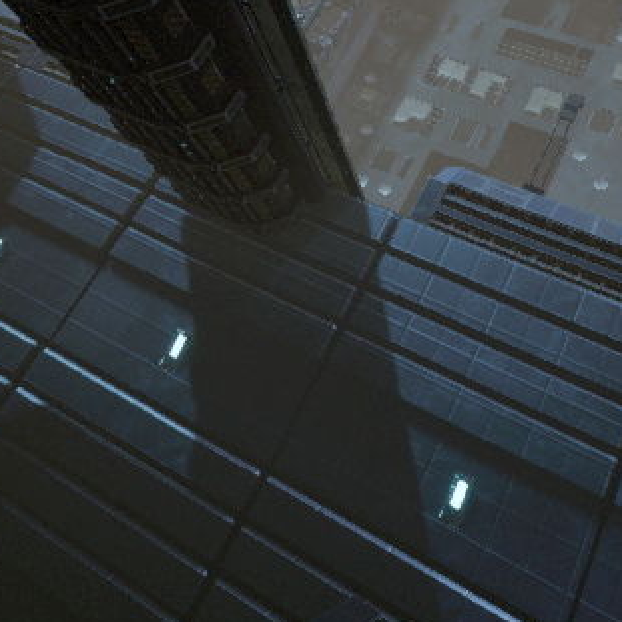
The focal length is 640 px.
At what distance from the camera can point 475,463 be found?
492 inches

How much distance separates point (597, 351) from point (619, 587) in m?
3.99

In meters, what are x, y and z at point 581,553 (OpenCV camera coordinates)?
(4.82, 4.19, 11.66)

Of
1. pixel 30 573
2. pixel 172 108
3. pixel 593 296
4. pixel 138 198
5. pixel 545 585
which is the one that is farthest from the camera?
pixel 138 198

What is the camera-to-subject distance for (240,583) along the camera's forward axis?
12901 millimetres

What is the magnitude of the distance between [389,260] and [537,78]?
70.4 feet

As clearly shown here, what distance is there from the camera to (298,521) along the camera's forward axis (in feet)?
42.2

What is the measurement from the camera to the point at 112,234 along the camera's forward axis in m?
15.8

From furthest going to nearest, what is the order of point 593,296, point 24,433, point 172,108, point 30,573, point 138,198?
point 138,198 > point 24,433 > point 30,573 > point 593,296 > point 172,108

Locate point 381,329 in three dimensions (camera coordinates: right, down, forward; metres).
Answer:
(1.52, 0.32, 13.45)

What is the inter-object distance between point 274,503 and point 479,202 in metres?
7.69

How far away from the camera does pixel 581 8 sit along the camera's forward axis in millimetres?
35318

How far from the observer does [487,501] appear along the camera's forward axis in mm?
12269

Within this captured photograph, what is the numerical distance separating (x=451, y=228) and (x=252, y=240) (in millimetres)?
4634

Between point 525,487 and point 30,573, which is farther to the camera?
point 30,573

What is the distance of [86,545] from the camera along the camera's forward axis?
1377 centimetres

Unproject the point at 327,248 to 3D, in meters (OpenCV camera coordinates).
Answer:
(0.42, -1.47, 14.28)

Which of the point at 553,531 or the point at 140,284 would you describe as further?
the point at 140,284

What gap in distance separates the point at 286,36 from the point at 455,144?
2192 centimetres

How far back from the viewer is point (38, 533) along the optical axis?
1408cm

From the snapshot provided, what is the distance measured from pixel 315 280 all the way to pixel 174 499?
507 centimetres

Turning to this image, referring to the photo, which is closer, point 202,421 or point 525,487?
point 525,487

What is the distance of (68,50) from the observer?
377 inches
